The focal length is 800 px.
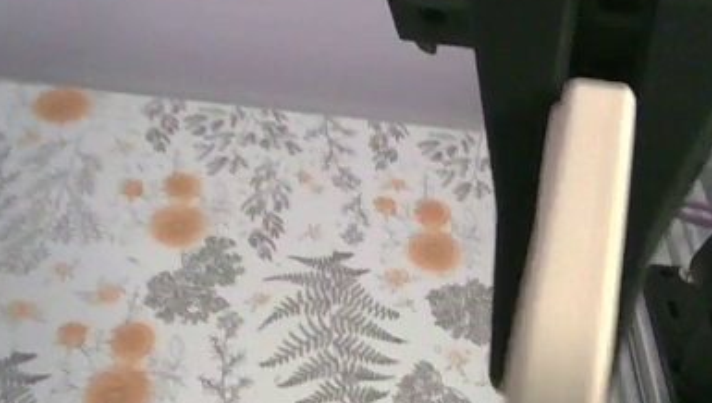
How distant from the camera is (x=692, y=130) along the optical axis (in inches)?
5.47

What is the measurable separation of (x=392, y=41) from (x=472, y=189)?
159mm

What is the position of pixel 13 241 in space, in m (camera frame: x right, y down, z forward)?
(-0.247, 0.029, 0.584)

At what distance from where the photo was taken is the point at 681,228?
0.664 metres

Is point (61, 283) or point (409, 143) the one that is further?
point (409, 143)

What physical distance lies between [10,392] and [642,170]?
18.36 inches

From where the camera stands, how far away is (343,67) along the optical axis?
75.1 cm

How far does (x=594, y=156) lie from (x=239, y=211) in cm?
51.9

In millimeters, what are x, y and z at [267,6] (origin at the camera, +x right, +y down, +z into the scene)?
(-77, -171, 708)

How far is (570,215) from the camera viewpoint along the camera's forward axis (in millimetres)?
118

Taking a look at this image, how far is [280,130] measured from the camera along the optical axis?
0.696 metres

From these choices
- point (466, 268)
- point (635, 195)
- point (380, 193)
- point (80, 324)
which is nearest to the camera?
point (635, 195)

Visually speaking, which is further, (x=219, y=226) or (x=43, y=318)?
(x=219, y=226)

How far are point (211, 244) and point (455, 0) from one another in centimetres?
46.1

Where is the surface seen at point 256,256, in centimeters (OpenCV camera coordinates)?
(-7.4, 4.1, 59.8)

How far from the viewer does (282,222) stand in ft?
2.047

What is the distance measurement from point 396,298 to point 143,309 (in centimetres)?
17.8

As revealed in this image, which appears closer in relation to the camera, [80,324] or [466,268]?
[80,324]

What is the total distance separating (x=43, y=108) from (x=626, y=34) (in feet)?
2.033

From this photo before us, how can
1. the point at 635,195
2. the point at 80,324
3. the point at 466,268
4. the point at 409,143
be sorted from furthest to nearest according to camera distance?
the point at 409,143
the point at 466,268
the point at 80,324
the point at 635,195

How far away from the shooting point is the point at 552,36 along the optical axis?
0.480 ft

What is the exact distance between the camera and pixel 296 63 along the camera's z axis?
2.454 feet

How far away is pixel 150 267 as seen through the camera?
22.86 inches
